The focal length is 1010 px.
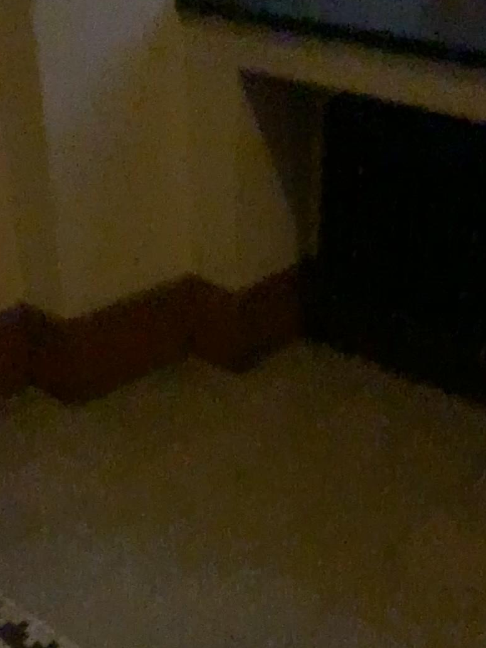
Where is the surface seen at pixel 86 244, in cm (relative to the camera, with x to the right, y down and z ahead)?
(-38, -19, 244)

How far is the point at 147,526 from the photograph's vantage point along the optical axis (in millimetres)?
2089

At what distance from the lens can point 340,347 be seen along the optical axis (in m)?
2.73

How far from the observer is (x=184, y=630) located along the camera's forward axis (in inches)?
71.9

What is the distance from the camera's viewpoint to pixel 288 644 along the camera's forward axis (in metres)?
1.80

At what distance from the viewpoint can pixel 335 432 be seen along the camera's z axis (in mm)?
2395

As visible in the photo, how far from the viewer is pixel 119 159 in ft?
7.86

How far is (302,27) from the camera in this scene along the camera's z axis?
2378mm

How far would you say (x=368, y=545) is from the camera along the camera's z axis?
2038mm

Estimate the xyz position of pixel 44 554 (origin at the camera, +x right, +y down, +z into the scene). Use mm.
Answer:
(-405, 469, 2008)

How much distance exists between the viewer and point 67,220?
240 centimetres

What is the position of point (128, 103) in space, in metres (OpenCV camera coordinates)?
(-0.26, -0.51, 2.36)

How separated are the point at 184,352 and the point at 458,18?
1.15 metres

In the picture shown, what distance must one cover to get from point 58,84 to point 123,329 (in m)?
0.64
